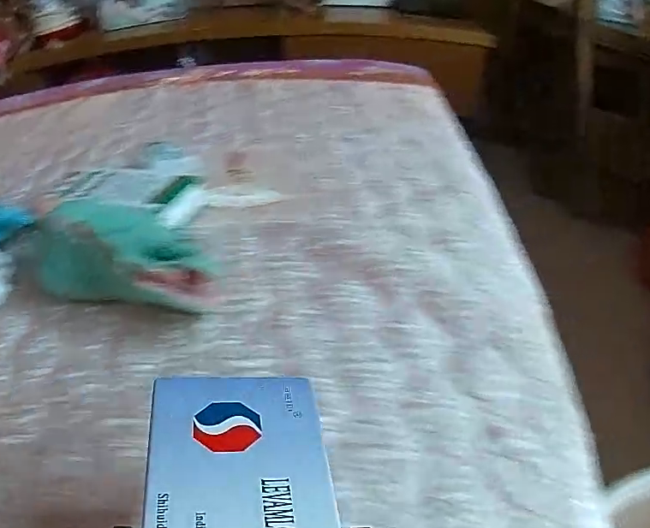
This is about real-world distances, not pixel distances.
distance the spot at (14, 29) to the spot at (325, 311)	1.515m.
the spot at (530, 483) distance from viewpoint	0.187m.
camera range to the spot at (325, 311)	0.266m.
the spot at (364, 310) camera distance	0.268m.
